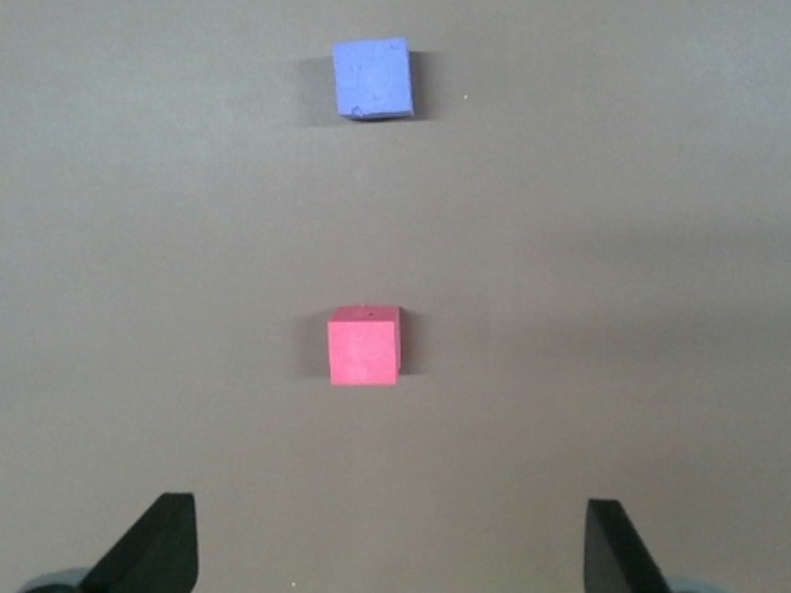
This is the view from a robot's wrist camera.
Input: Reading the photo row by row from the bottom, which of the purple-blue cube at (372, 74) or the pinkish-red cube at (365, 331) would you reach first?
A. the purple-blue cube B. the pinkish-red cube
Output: B
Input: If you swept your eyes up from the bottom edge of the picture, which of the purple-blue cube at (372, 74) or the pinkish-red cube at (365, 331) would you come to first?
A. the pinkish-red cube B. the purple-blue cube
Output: A
